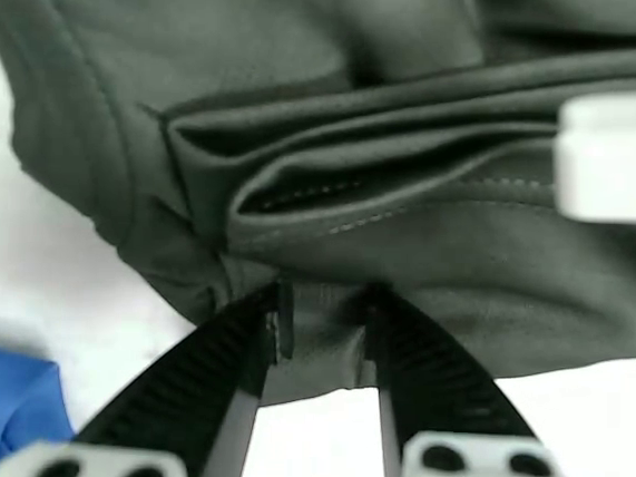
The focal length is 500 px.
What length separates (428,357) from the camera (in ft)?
0.34

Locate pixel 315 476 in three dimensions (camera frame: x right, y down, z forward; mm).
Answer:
(-1, 80, 173)

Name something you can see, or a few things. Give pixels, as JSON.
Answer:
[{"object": "cloth", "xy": [399, 184]}]

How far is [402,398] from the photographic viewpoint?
9.1cm

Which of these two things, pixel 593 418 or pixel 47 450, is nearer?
pixel 47 450

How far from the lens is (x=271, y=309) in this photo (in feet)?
0.40

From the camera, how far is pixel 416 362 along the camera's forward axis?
0.10 m

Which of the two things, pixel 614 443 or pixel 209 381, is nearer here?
pixel 209 381

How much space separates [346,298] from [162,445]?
65 mm

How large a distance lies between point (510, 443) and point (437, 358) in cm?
2.6

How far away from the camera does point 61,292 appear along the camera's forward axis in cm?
13.8

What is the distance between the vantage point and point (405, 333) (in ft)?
0.37

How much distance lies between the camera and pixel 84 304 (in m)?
0.14

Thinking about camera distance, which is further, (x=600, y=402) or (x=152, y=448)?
(x=600, y=402)

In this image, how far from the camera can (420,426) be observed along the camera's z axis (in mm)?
85

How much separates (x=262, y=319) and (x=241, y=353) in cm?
1.4

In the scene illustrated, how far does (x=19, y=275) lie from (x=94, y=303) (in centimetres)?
2.0

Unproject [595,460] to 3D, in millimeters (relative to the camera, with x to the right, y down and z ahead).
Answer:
(94, 75, 173)
